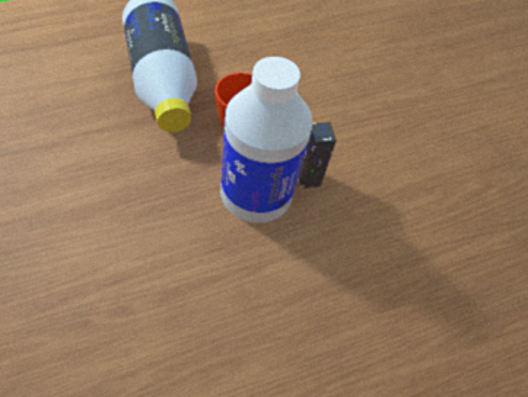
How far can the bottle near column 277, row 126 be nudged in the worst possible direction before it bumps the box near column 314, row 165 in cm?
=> 0.8
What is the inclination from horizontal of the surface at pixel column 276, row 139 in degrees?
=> 56
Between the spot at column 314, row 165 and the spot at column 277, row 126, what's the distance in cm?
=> 9.0
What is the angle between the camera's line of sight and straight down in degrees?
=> 35
